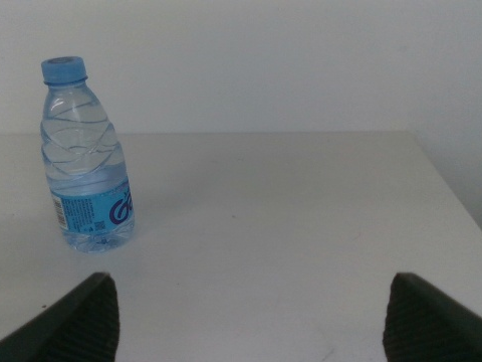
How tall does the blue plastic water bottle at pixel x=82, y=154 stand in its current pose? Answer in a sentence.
The blue plastic water bottle at pixel x=82, y=154 stands 16.2 cm high.

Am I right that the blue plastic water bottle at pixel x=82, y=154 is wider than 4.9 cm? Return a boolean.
True

